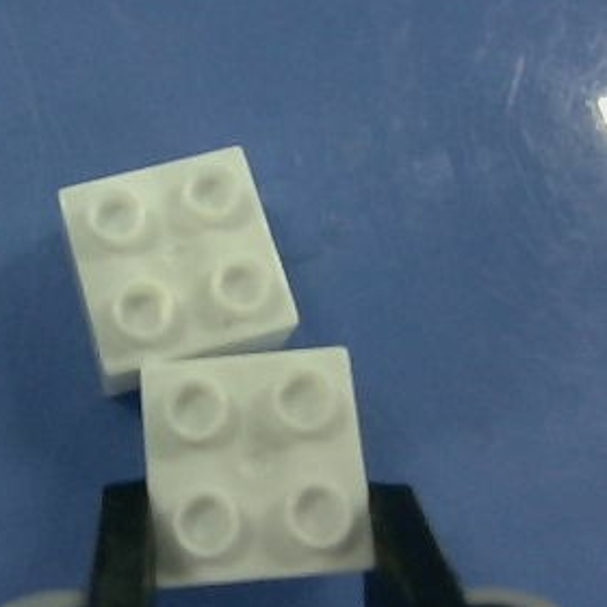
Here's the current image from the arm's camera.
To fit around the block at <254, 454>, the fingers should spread 31 mm.
